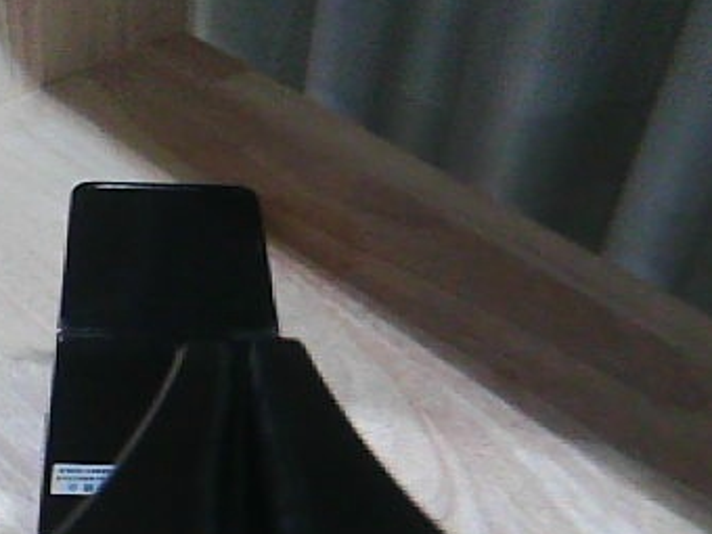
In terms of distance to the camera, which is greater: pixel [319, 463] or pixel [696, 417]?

The farther one is pixel [696, 417].

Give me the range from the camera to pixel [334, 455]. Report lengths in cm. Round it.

Somewhere near 9cm.

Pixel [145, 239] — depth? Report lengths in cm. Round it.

About 38cm from the camera.

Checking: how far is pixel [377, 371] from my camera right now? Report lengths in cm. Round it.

36cm or so.

